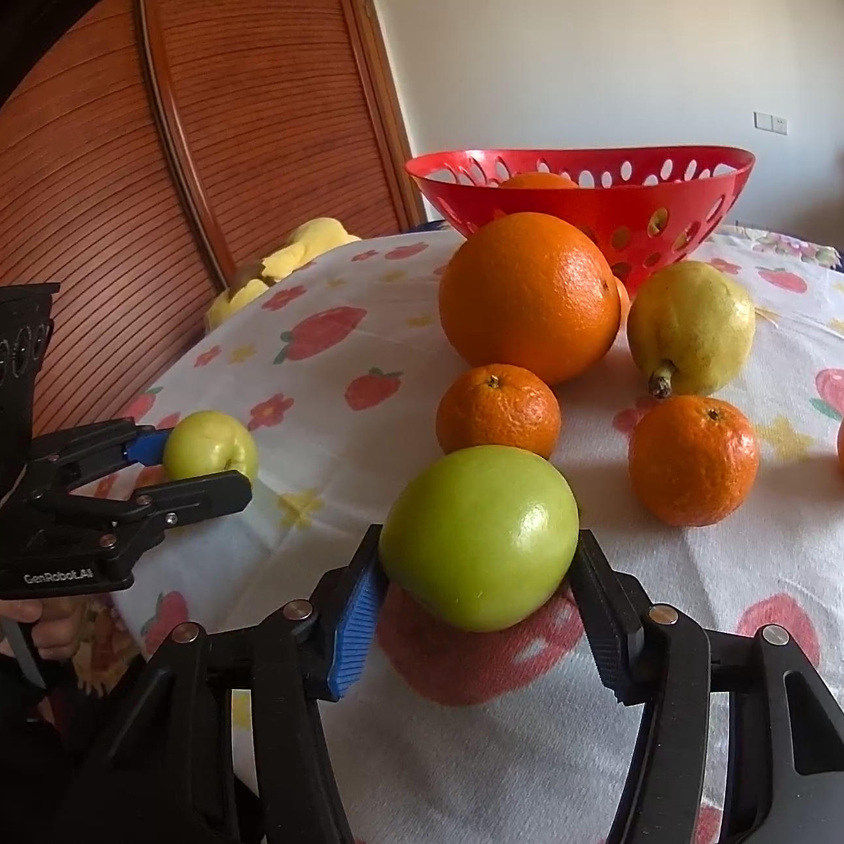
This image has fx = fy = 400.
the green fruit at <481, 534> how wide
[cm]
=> 4.5 cm.
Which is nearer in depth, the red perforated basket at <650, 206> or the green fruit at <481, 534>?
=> The green fruit.
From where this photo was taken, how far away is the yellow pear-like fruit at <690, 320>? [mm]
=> 138 mm.
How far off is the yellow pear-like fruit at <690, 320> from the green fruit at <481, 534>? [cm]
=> 11.7 cm.
